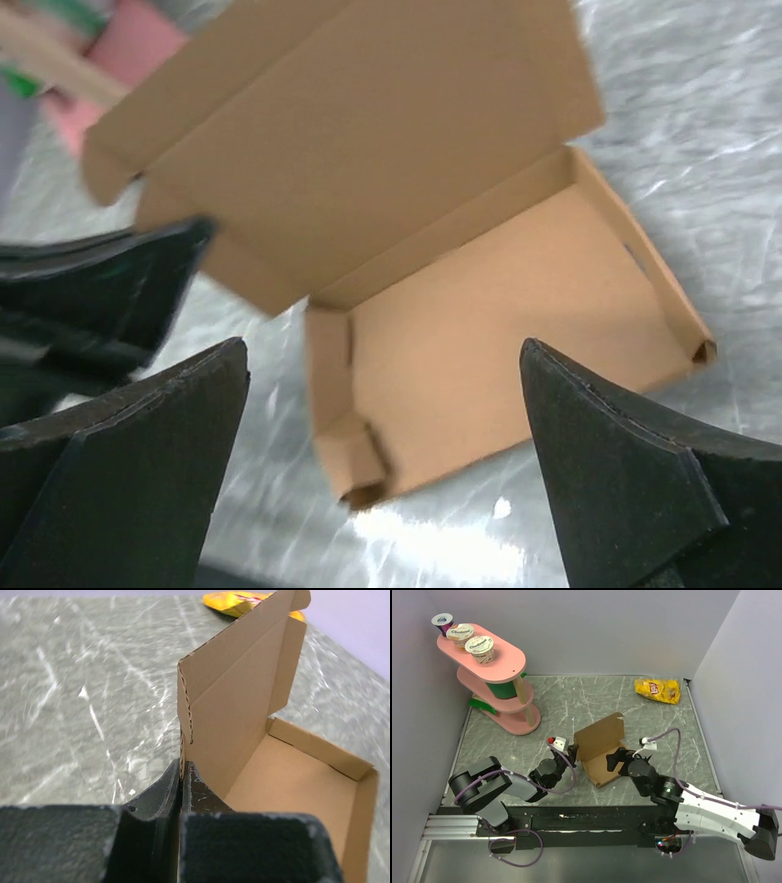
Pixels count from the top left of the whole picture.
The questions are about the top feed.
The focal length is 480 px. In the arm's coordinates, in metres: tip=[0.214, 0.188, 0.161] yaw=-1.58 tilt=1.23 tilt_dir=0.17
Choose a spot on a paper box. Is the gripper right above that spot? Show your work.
Paper box: at (489, 318)
Where the gripper would land: (512, 396)
Error right in the picture ≈ -0.011 m
Error up in the picture ≈ 0.048 m
Picture right, in the arm's axes = (cos(yaw), sin(yaw)) = (cos(-1.58), sin(-1.58)) = (-0.009, -1.000)
Picture up, in the arm's axes = (-sin(yaw), cos(yaw)) = (1.000, -0.009)
Move = error right × picture right + error up × picture up = -0.011 × (-0.009, -1.000) + 0.048 × (1.000, -0.009) = (0.048, 0.011) m
Goal = tip + move = (0.214, 0.188) + (0.048, 0.011) = (0.262, 0.199) m
Distance to move = √(0.048² + 0.011²) = 0.049 m
Lined up (within 0.02 m)? 0.049 ≥ 0.02, so no
